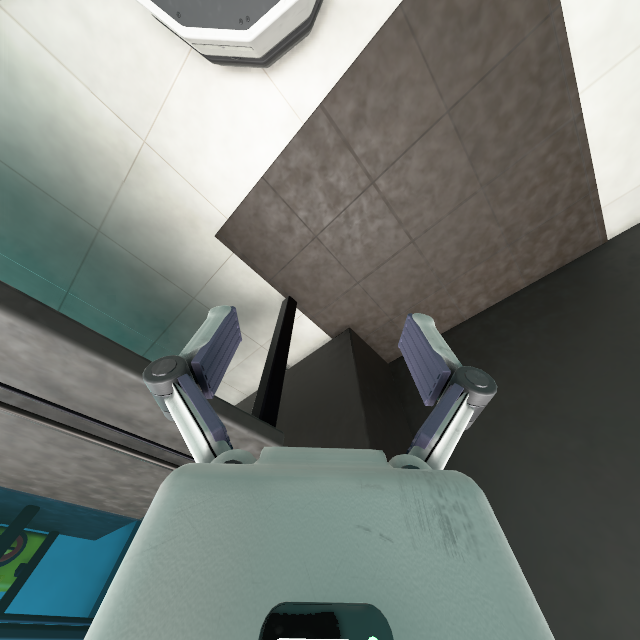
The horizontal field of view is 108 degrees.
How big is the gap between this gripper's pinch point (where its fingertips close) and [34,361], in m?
0.578

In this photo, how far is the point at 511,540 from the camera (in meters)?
0.674

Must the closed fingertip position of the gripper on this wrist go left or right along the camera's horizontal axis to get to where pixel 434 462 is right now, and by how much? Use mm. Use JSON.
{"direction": "right", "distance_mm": 35}

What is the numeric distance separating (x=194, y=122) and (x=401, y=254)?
0.918 m

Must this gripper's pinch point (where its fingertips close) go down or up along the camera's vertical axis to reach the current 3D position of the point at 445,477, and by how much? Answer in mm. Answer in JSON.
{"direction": "down", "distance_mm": 31}

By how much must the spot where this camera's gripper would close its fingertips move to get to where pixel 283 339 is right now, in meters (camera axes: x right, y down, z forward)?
(-0.144, 0.073, 0.762)

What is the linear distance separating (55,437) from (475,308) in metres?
1.628

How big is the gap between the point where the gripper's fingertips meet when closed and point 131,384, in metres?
0.488

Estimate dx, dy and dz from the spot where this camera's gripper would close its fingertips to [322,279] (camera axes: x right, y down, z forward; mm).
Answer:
(11, -200, 973)

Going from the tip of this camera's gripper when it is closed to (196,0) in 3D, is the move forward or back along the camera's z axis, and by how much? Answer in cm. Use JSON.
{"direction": "forward", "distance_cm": 34.1}

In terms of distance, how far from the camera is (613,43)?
67.4cm

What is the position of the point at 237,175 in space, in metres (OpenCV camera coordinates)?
(-0.313, -0.549, 0.871)

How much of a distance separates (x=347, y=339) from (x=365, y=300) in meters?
0.221

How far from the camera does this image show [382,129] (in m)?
0.785

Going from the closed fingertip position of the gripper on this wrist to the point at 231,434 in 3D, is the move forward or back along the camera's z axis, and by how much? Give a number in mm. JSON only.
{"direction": "forward", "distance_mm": 406}

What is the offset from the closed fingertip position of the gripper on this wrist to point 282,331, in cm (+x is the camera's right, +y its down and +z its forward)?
(-15.2, 4.3, 78.9)

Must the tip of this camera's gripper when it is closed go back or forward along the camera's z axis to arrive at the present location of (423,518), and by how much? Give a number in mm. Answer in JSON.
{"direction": "back", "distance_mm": 92}

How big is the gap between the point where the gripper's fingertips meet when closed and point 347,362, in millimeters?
929

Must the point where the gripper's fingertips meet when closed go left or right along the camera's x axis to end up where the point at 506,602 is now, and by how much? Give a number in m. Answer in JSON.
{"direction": "right", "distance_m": 0.028}

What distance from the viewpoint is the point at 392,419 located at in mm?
954
